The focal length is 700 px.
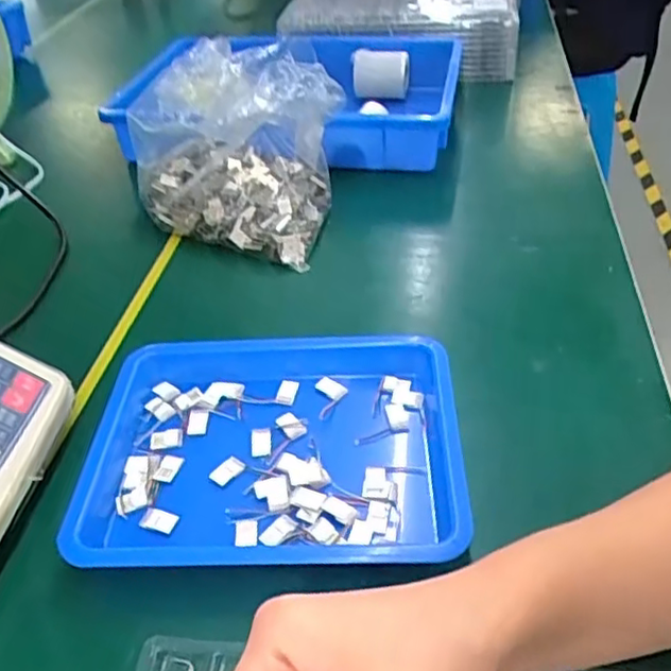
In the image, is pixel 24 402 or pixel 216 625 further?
pixel 24 402

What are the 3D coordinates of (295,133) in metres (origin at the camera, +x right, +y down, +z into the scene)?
(-0.035, -0.180, 0.623)

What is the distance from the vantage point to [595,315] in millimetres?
522

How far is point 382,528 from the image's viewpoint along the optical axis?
0.384m

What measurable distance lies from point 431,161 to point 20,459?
482mm

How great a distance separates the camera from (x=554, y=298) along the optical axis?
535mm

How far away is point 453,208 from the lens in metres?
0.671

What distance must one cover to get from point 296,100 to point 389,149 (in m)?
0.143

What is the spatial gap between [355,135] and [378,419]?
13.57 inches

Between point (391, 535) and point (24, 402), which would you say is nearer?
point (391, 535)

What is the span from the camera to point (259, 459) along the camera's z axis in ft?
1.402

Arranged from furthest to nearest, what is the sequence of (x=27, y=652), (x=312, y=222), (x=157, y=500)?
(x=312, y=222)
(x=157, y=500)
(x=27, y=652)

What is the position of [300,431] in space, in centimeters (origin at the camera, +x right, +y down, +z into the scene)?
(-2.2, 6.0, 44.0)

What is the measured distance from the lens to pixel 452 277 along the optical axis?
1.894 feet

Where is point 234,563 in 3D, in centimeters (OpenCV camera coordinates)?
(-5.1, 11.5, 35.2)

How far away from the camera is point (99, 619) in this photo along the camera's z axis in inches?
13.80

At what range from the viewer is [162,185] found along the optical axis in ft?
2.152

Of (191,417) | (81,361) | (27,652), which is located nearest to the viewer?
(27,652)

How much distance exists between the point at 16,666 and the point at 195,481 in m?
0.129

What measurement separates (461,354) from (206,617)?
25.5 cm

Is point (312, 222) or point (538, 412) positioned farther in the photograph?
point (312, 222)

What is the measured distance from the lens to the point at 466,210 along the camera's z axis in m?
0.667

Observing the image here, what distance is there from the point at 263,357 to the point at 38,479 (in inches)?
6.27
